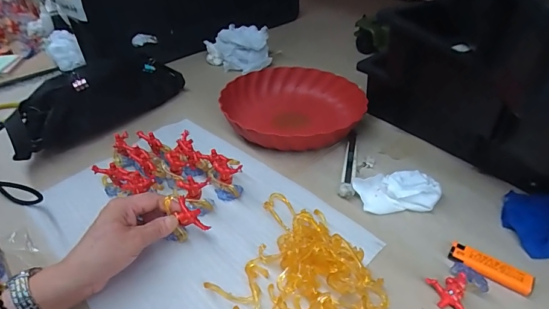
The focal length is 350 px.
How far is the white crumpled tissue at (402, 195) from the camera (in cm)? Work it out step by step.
Opposite edges: (356, 192), (440, 187)
Actual size ≈ 11.4 cm
Apparent size = √((440 - 356)² + (192 - 187)²) = 84 px
Distance = focal length · actual size / apparent size = 350 · 11.4 / 84 = 47.5 cm
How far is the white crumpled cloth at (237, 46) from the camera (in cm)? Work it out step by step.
Opposite edges: (206, 58), (272, 58)
Actual size ≈ 15.1 cm
Apparent size = 272 - 206 = 66 px
Distance = focal length · actual size / apparent size = 350 · 15.1 / 66 = 80.1 cm
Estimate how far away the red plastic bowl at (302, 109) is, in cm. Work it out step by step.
Opposite edges: (219, 108), (367, 108)
Actual size ≈ 26.0 cm
Apparent size = 367 - 219 = 148 px
Distance = focal length · actual size / apparent size = 350 · 26.0 / 148 = 61.5 cm
